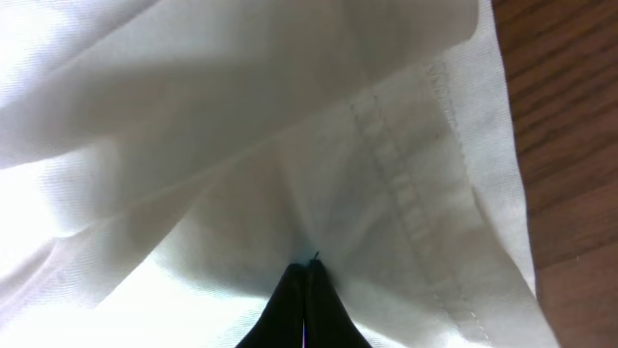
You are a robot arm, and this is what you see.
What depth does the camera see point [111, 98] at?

About 0.083 metres

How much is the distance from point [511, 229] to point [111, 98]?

About 0.114 metres

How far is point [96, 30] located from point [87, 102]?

About 0.019 metres

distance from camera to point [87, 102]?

About 0.083 metres

